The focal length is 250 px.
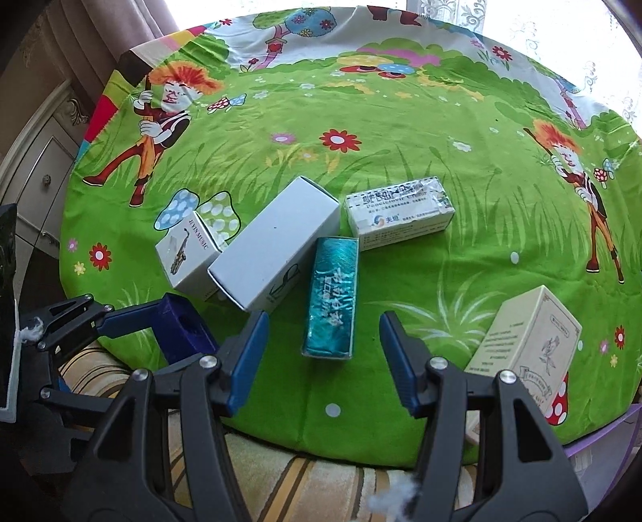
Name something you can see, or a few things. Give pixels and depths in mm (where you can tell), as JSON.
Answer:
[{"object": "cream box", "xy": [526, 337], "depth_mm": 92}, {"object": "small white medicine box", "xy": [399, 219], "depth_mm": 154}, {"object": "white drawer cabinet", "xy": [36, 161]}, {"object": "teal box", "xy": [333, 297], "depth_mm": 132}, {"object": "striped cushion", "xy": [321, 482]}]

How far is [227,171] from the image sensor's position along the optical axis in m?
0.221

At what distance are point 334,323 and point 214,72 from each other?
439mm

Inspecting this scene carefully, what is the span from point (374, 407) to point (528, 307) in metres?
0.114

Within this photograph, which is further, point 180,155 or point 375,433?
point 180,155

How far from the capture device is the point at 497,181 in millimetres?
190

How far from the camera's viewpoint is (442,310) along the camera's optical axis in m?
0.153

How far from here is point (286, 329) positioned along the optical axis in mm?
158

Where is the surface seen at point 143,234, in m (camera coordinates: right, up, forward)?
(-0.184, 0.016, 0.201)

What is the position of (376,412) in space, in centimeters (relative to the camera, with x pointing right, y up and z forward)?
(3.3, -10.4, 13.0)

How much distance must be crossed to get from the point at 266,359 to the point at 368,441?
0.291ft

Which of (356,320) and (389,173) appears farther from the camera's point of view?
(389,173)

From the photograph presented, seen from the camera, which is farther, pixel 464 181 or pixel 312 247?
pixel 464 181

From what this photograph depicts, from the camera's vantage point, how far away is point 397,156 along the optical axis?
20.9 cm

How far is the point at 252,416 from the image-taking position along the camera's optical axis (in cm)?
13.5

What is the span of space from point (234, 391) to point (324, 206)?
10.9 centimetres

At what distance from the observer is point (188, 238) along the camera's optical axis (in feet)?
0.466

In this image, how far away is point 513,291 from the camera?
0.488ft
